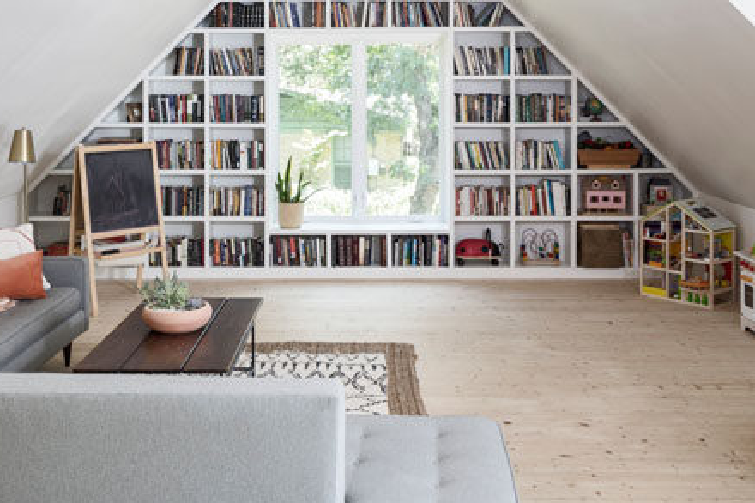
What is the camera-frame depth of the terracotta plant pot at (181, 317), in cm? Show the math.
Opposite edges: (142, 319), (213, 312)
Physical size parallel to the image plane ≈ 31.3 cm
Apparent size = √((213 - 142)² + (319 - 312)²) = 71 px
Focal length ≈ 880 px
Depth = focal length × physical size / apparent size = 880 × 31.3 / 71 = 387.9 cm
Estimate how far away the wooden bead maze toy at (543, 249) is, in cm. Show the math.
Opposite edges: (518, 247), (562, 247)
Physical size parallel to the image plane ≈ 34.5 cm
Apparent size = 562 - 518 = 44 px
Depth = focal length × physical size / apparent size = 880 × 34.5 / 44 = 690.0 cm
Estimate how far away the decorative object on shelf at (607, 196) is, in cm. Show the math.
Opposite edges: (580, 194), (629, 194)
Physical size parallel to the image plane ≈ 38.2 cm
Apparent size = 629 - 580 = 49 px
Depth = focal length × physical size / apparent size = 880 × 38.2 / 49 = 686.0 cm
